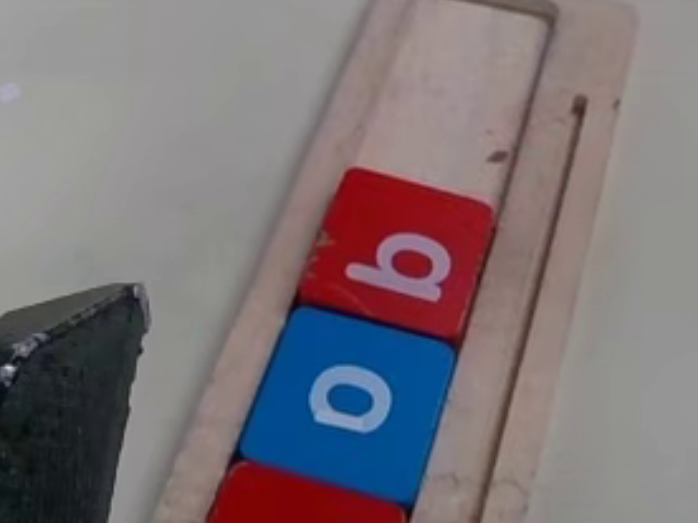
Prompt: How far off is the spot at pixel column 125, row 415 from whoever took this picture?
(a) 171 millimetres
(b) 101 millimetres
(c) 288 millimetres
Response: b

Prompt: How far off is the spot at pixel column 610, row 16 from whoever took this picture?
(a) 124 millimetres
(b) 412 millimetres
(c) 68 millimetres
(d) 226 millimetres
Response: d

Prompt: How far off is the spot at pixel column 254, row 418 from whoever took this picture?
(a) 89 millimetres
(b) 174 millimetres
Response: b

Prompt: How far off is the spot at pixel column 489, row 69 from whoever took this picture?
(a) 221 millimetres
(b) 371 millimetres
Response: a

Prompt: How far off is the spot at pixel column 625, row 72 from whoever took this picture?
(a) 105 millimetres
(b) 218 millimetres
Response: b

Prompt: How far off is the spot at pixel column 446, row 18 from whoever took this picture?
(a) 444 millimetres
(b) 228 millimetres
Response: b

